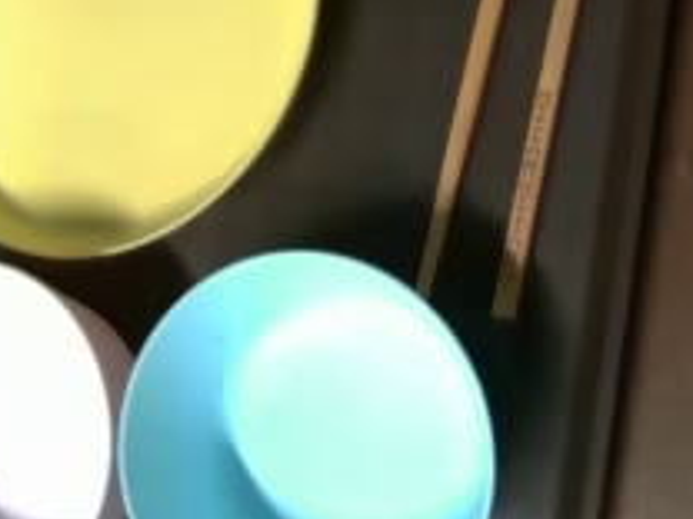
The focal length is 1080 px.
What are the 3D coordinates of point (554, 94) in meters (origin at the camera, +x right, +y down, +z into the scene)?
(0.065, -0.052, 0.340)

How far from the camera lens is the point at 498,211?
0.346m

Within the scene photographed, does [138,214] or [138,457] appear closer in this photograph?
[138,457]

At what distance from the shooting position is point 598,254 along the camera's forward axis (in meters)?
0.334

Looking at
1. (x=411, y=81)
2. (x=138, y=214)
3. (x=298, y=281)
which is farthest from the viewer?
(x=138, y=214)

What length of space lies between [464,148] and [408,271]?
4.4cm

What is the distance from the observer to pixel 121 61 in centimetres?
40.2

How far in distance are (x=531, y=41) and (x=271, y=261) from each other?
110 mm

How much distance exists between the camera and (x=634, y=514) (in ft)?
1.075

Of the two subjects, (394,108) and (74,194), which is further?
(74,194)

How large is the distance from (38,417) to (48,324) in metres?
0.040

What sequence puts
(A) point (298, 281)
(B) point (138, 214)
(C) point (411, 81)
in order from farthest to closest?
1. (B) point (138, 214)
2. (C) point (411, 81)
3. (A) point (298, 281)

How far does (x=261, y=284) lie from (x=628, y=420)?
0.119 metres

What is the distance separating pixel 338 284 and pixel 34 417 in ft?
0.466

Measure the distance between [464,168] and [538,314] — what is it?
0.053 metres

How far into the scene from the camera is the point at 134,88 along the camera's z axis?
15.70 inches

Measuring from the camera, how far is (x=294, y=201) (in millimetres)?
373

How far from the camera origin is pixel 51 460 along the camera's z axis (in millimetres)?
398

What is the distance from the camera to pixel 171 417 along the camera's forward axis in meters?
0.349

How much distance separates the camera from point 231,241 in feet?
1.250

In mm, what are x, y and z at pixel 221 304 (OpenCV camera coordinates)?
(-39, 14, 338)

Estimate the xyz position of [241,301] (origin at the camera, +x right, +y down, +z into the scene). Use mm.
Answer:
(-33, 13, 340)

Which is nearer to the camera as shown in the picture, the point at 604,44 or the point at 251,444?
the point at 604,44
